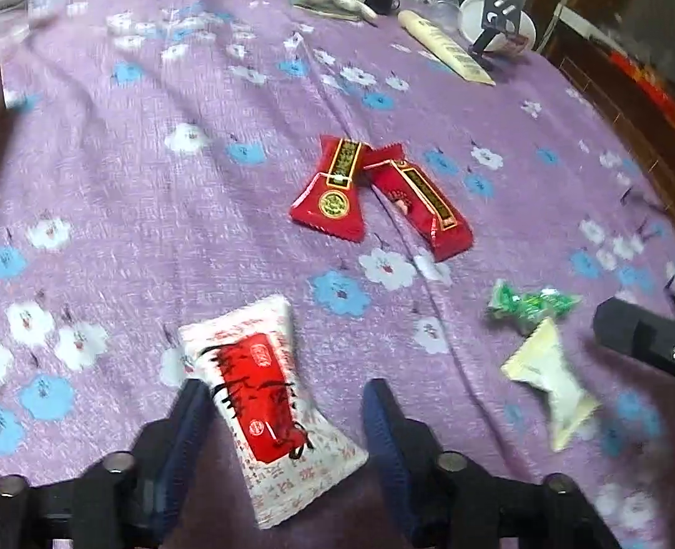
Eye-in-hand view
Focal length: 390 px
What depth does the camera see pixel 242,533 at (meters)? Maybe 0.098 m.
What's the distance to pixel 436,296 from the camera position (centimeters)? 17.2 cm from the camera.
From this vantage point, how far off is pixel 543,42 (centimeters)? Approximately 118.2 cm.
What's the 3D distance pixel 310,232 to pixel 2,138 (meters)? About 0.196 m apart.
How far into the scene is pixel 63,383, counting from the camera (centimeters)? 10.4 cm or so.
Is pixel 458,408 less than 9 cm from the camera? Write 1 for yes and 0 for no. 0
